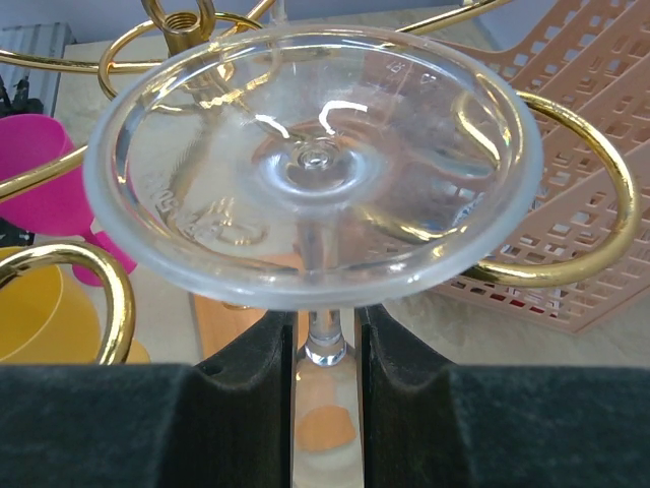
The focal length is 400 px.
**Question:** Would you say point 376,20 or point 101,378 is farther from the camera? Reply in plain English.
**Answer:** Probably point 376,20.

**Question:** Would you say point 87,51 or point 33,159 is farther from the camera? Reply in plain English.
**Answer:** Probably point 87,51.

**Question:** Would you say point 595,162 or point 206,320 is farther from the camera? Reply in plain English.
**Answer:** Probably point 206,320.

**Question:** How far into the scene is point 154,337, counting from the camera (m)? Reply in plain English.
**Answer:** I'd estimate 0.402 m.

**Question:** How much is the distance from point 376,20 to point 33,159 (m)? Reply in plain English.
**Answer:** I get 0.603 m.

